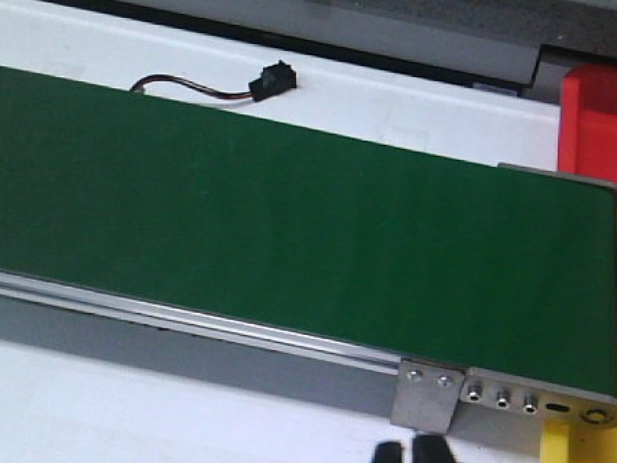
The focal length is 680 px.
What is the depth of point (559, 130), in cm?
51.1
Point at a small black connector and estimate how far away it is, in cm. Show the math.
Pixel: (278, 77)
Edge pixels: (250, 90), (293, 71)
Size in pixels = sqrt((293 - 250)^2 + (90 - 71)^2) = 47 px
Physical size: about 3.8 cm
Distance = focal length * physical size / size in pixels = 680 * 3.8 / 47 = 55.0 cm
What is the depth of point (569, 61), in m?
0.56
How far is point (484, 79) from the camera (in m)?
0.58
